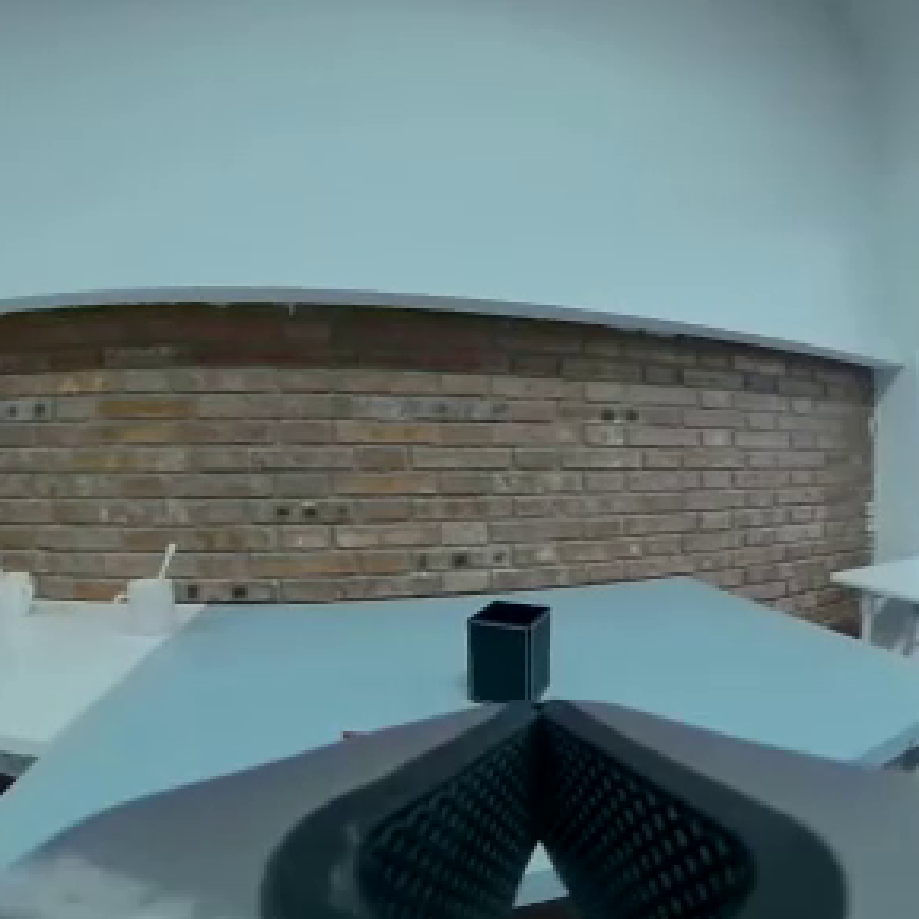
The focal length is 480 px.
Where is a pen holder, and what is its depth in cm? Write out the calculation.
Pixel: (510, 650)
Endpoints: (469, 651), (548, 651)
Size in the image = 548 - 469 = 79 px
True size ~ 9.7 cm
Depth = focal length * true size / size in the image = 480 * 9.7 / 79 = 58.9 cm
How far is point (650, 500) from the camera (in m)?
1.188
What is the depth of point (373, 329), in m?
1.010
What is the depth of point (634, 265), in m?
1.038
